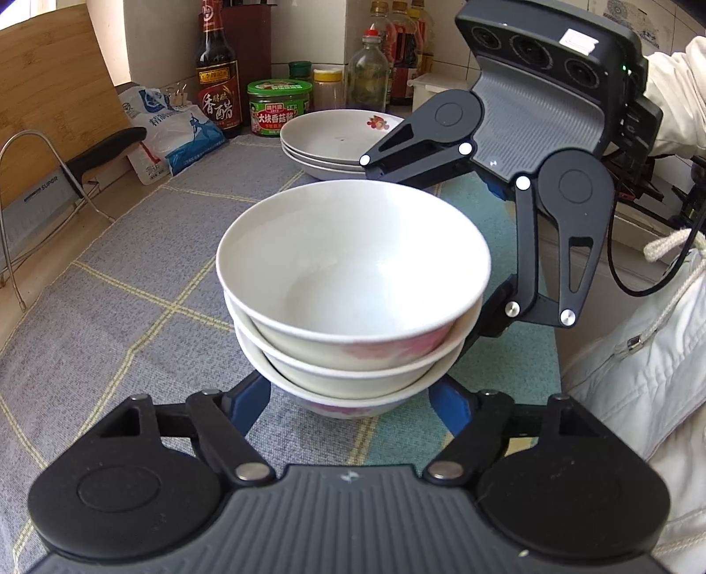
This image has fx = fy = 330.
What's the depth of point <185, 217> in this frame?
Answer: ~298 mm
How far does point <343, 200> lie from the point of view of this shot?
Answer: ~163 mm
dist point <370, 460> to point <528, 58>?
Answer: ~215 mm
